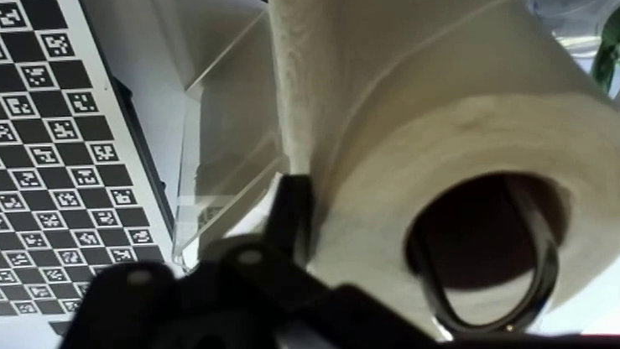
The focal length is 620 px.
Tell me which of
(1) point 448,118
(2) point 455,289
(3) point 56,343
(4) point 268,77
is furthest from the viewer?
(3) point 56,343

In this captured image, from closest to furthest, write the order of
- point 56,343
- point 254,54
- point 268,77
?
point 268,77 → point 254,54 → point 56,343

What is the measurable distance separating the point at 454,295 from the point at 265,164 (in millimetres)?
191

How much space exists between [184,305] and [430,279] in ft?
0.225

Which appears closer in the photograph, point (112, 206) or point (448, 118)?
point (448, 118)

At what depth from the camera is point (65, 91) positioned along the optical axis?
0.373m

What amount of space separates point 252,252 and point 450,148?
5.0 centimetres

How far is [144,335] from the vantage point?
98 mm

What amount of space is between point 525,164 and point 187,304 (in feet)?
0.266

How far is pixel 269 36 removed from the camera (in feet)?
1.415

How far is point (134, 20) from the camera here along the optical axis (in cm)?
44.5

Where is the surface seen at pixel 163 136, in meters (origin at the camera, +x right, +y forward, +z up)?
(-0.119, 0.511, 0.032)

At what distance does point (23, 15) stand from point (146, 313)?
0.292 metres

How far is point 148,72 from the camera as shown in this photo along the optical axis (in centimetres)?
47.3

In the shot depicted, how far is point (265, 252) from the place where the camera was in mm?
118

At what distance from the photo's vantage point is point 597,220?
0.155 metres

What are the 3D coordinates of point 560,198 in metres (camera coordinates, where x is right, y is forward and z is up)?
(0.064, 0.153, -0.006)

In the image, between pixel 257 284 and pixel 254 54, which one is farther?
pixel 254 54

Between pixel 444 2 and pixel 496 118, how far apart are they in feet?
0.110

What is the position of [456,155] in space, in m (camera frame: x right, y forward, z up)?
(0.033, 0.138, 0.004)

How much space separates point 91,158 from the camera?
40.9 cm

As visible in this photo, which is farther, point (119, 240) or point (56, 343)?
point (56, 343)

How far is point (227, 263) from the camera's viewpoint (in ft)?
0.379
